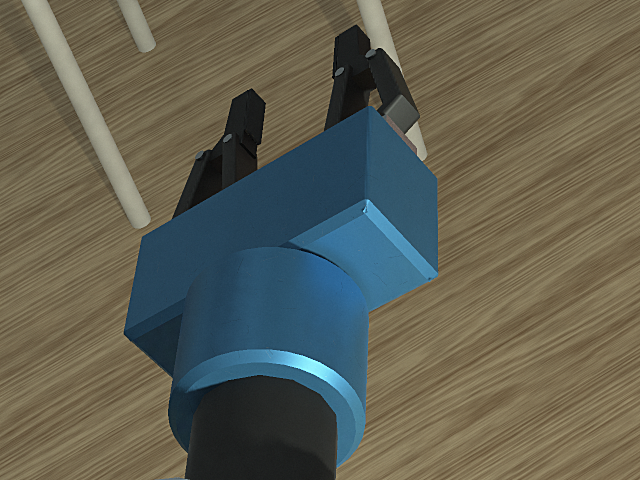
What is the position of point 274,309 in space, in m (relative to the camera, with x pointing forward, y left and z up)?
(0.555, 0.015, -0.023)

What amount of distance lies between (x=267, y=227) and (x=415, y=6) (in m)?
1.878

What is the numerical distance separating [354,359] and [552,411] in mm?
1343

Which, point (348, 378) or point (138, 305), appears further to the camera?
point (138, 305)

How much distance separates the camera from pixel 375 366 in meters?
1.988

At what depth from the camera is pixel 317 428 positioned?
53.8 cm

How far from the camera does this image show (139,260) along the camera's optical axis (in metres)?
0.645

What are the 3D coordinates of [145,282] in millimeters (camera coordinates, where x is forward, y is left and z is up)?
(630, 65, -16)

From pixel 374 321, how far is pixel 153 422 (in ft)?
0.949

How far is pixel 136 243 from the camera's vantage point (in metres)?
2.248

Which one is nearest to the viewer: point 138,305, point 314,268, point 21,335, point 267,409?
point 267,409

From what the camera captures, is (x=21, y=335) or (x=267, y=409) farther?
(x=21, y=335)

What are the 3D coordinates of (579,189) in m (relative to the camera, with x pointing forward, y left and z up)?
(2.099, -0.320, 0.062)

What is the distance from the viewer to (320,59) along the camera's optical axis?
2.415 metres

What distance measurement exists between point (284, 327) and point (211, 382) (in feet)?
0.097

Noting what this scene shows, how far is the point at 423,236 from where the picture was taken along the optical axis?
0.595 metres

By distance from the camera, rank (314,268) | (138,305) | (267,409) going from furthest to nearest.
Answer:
(138,305) → (314,268) → (267,409)

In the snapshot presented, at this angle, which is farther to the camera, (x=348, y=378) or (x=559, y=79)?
(x=559, y=79)

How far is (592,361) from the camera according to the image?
1.907 meters

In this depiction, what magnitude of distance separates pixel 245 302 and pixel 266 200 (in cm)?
6.4

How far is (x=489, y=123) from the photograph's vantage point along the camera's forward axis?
222.7cm

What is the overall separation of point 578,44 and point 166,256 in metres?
1.726

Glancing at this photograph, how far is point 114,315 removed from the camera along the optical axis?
2.164 meters
